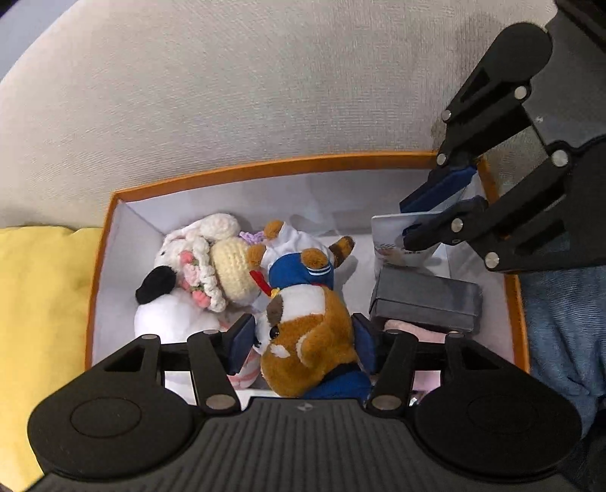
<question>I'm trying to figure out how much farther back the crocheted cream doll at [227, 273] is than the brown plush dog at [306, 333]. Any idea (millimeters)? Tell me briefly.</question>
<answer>The crocheted cream doll at [227, 273] sits 55 millimeters further back.</answer>
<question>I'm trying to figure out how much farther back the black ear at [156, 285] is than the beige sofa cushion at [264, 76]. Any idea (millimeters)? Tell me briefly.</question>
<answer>The black ear at [156, 285] sits 29 millimeters further back.</answer>
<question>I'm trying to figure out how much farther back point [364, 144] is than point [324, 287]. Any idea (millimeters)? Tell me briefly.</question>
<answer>Point [364, 144] sits 41 millimeters further back.</answer>
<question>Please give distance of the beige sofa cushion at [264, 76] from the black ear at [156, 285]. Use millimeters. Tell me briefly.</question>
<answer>It comes to 155 millimeters.</answer>
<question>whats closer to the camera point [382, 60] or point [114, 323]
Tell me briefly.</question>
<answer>Point [382, 60] is nearer.</answer>
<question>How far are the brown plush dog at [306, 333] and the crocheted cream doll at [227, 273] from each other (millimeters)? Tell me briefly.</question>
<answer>Roughly 79 millimeters.</answer>
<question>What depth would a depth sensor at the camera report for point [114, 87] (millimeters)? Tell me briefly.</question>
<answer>I'd say 145 millimeters.</answer>
